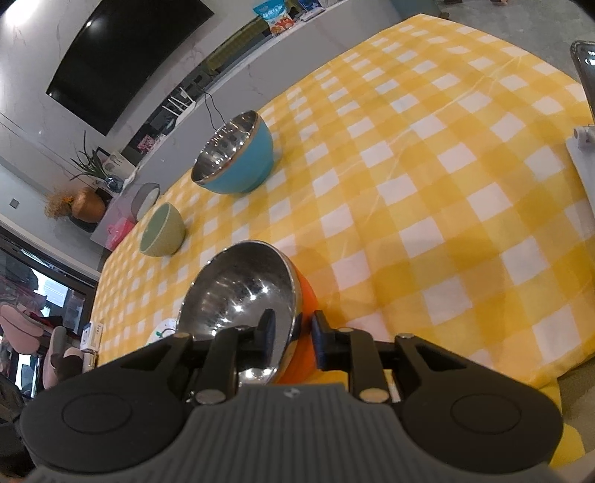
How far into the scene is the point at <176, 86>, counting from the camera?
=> About 159.1 cm from the camera.
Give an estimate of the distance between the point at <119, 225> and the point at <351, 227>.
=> Somewhere around 237.1 cm.
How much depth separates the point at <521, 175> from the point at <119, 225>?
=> It's 188.0 cm deeper.
